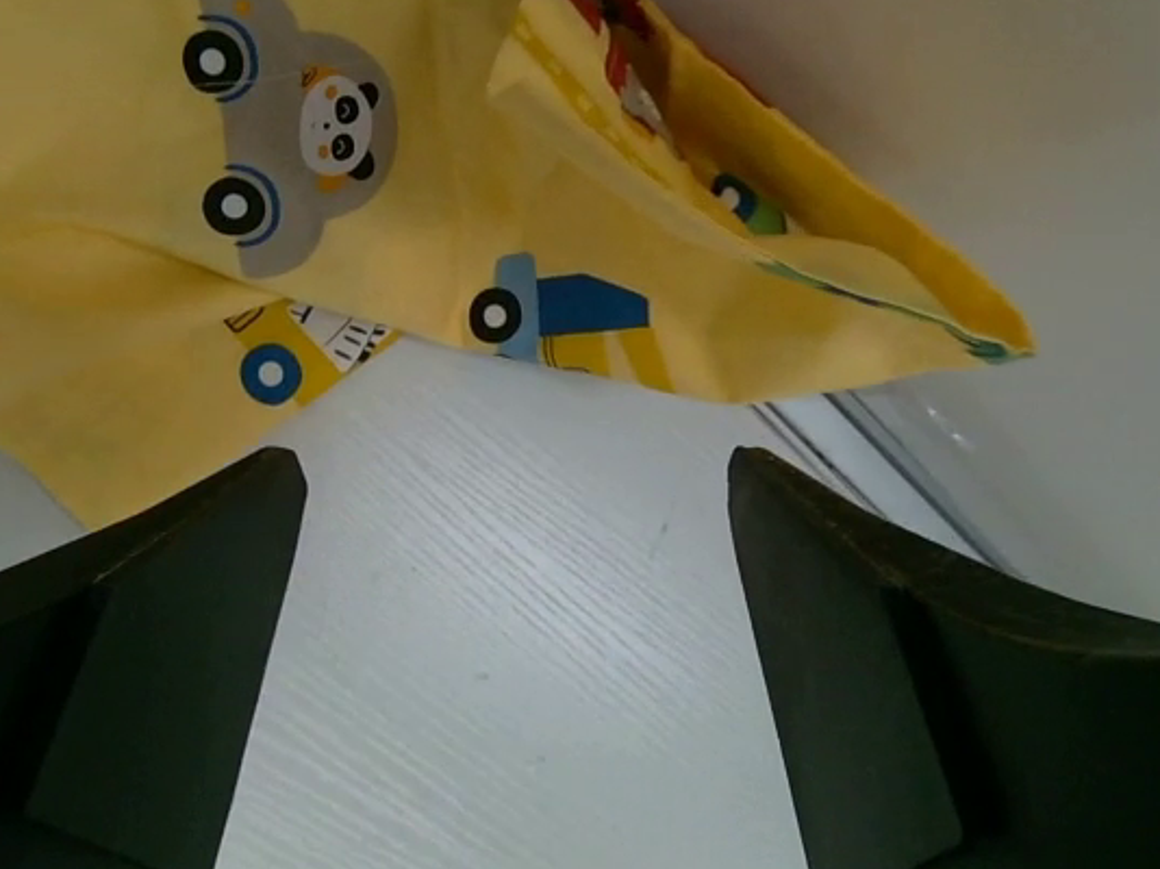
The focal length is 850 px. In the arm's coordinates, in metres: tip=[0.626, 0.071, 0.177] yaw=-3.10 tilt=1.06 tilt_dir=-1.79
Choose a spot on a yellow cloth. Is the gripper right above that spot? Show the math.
Yellow cloth: pixel (205, 96)
Spot straight below the gripper: (345, 465)
Offset right in the picture ≈ -0.049 m
Offset up in the picture ≈ 0.106 m
Picture right, in the arm's axes = (cos(yaw), sin(yaw)) = (cos(-3.10), sin(-3.10)) = (-0.999, -0.042)
Picture up, in the arm's axes = (-sin(yaw), cos(yaw)) = (0.042, -0.999)
Move = offset right × picture right + offset up × picture up = -0.049 × (-0.999, -0.042) + 0.106 × (0.042, -0.999) = (0.053, -0.104) m
New position = tip + move = (0.626, 0.071) + (0.053, -0.104) = (0.679, -0.033) m
Distance to move = √(0.053² + (-0.104)²) = 0.117 m
Lined up (within 0.02 m)? 0.117 ≥ 0.02, so no
